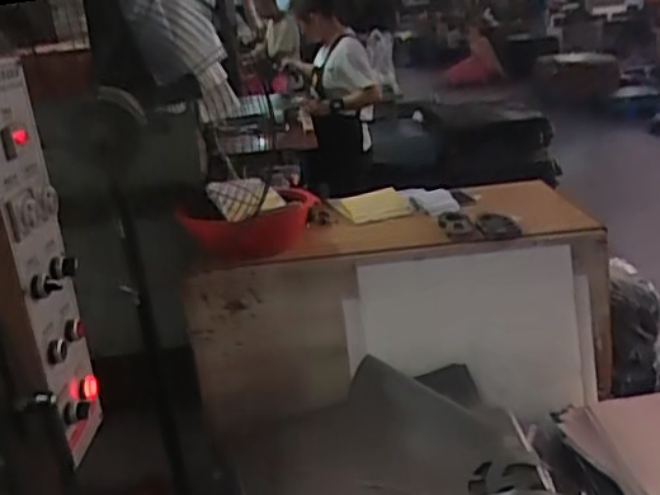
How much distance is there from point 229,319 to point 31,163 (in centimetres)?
138.4

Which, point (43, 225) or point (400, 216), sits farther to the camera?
point (400, 216)

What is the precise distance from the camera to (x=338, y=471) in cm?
167.8

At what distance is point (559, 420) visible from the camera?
2018 millimetres

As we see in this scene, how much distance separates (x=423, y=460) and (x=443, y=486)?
107 mm

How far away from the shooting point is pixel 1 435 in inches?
30.72

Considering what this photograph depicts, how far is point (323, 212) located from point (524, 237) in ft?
2.829

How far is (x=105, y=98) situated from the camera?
151.1cm

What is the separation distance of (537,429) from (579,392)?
1.130ft

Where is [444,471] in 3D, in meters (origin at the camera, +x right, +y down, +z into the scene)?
(0.261, 0.508, 1.630)

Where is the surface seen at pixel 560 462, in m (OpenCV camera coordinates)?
(0.605, 0.564, 1.881)

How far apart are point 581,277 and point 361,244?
69.5 cm

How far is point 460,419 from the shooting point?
1.819 meters

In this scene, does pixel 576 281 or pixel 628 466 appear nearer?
pixel 628 466

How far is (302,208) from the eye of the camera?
250.9 cm

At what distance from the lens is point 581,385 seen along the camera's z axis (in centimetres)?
228.2

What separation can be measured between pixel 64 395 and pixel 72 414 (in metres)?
0.033

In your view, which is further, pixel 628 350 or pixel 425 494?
pixel 628 350

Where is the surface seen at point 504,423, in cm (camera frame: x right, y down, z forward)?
(43.5, 43.8, 178.9)

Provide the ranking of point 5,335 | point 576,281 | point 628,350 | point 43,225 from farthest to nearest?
1. point 628,350
2. point 576,281
3. point 43,225
4. point 5,335

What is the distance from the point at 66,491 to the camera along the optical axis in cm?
83.5

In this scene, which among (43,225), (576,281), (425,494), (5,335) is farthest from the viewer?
(576,281)

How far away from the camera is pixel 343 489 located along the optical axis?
161.8cm
